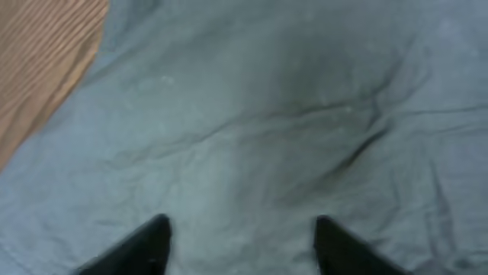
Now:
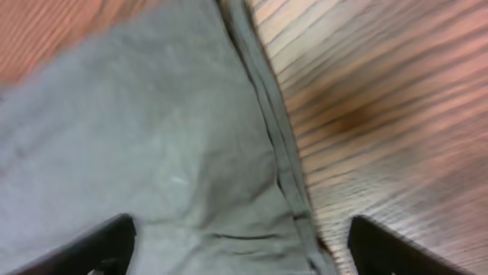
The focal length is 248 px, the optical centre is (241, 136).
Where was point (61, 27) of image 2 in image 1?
[97, 18]
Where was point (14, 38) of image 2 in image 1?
[48, 27]
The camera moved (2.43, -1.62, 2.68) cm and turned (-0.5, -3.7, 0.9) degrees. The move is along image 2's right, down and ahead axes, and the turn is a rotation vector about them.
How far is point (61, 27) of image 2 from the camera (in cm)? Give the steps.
Match in image 1: (97, 18)
Lens distortion: small
Without the rotation = (97, 18) rotated by (0.5, 3.7, -0.9) degrees = (115, 22)
Shift in x = 115 - 61 = 54 px
Pixels from centre = 115 - 241 = -126 px
Depth = (focal length * move right - pixels from centre * move ahead) / shift = (248 * 2.43 - (-126) * 2.68) / 54 = (602.64 - (-337.68)) / 54 = 940.32 / 54 = 17.4 cm
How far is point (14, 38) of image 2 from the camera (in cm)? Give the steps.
Match in image 1: (48, 27)
Lens distortion: small
Without the rotation = (48, 27) rotated by (0.5, 3.7, -0.9) degrees = (70, 32)
Shift in x = 70 - 14 = 56 px
Pixels from centre = 70 - 241 = -171 px
Depth = (focal length * move right - pixels from centre * move ahead) / shift = (248 * 2.43 - (-171) * 2.68) / 56 = (602.64 - (-458.28)) / 56 = 1060.92 / 56 = 18.9 cm
